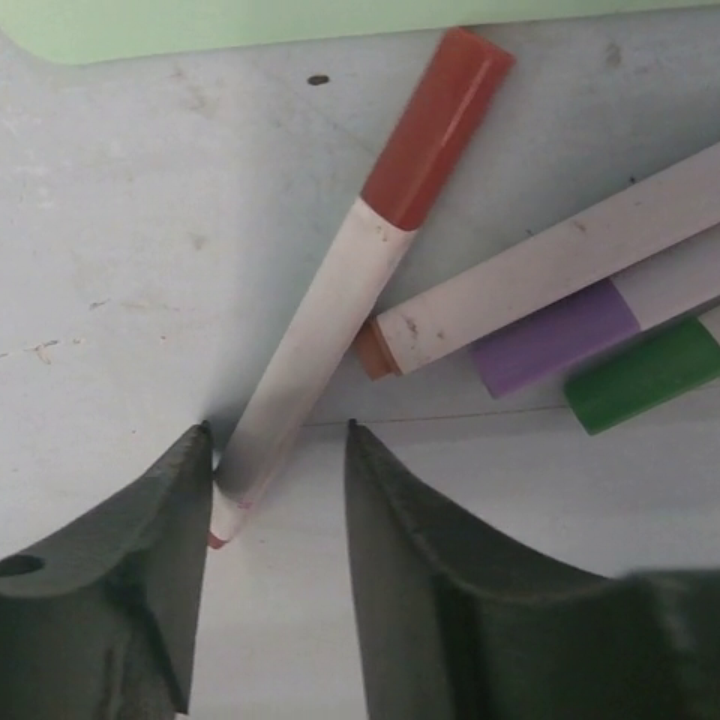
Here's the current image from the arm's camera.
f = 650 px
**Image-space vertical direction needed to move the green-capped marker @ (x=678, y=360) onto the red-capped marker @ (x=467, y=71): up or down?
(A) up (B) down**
A

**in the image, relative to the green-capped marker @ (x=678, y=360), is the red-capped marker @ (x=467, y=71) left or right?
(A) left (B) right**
A

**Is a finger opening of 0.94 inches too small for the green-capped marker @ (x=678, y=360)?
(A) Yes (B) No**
B

